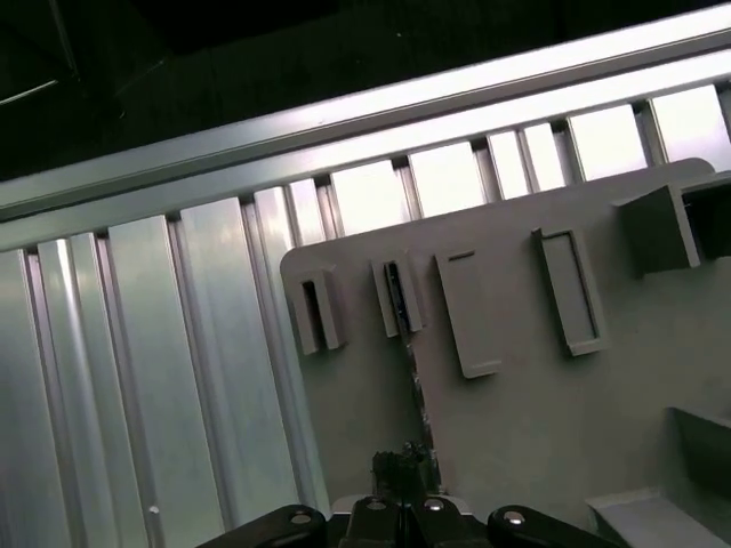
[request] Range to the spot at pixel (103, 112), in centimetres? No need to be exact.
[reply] The camera is 99 cm from the spot at pixel (103, 112).
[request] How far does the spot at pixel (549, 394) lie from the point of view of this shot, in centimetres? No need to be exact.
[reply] 21 cm.
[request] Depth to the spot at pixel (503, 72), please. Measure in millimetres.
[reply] I'd estimate 219 mm.
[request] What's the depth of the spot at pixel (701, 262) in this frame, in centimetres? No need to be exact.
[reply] The depth is 20 cm.
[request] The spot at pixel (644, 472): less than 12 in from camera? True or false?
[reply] True
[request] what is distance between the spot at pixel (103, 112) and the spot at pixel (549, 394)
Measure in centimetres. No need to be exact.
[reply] Approximately 110 cm.
